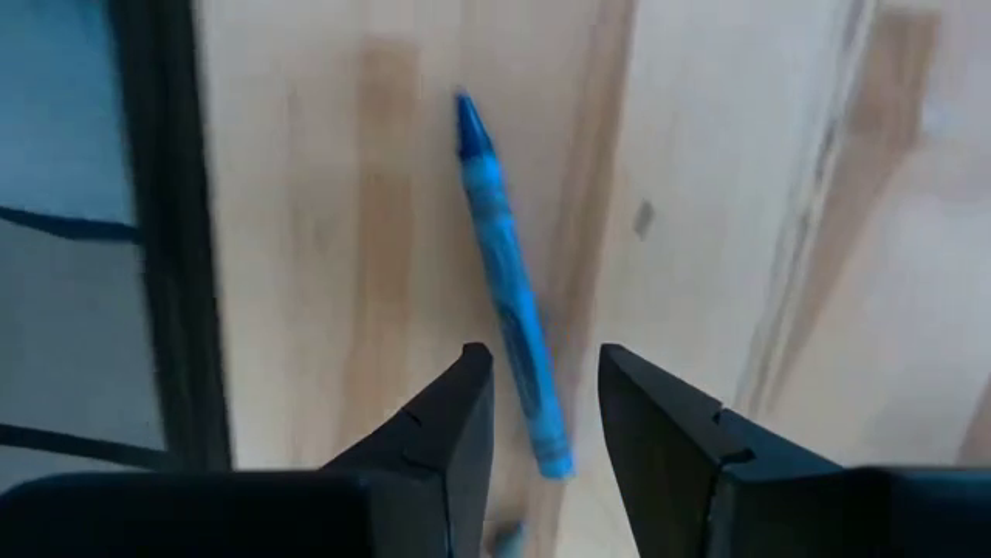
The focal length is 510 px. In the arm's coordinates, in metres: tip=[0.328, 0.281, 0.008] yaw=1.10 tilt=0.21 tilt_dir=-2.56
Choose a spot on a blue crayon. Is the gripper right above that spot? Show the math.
Blue crayon: pixel (514, 301)
Where the gripper would land: (559, 342)
Offset right in the image ≈ -0.010 m
Offset up in the image ≈ 0.012 m
Image right, in the arm's axes = (cos(yaw), sin(yaw)) = (cos(1.10), sin(1.10)) = (0.454, 0.891)
Image up, in the arm's axes = (-sin(yaw), cos(yaw)) = (-0.891, 0.454)
Move = offset right × image right + offset up × image up = -0.010 × (0.454, 0.891) + 0.012 × (-0.891, 0.454) = (-0.015, -0.003) m
New position = tip + move = (0.328, 0.281) + (-0.015, -0.003) = (0.313, 0.278) m
Length of the move = √((-0.015)² + (-0.003)²) = 0.015 m
Lined up (within 0.02 m)? 0.015 < 0.02, so yes
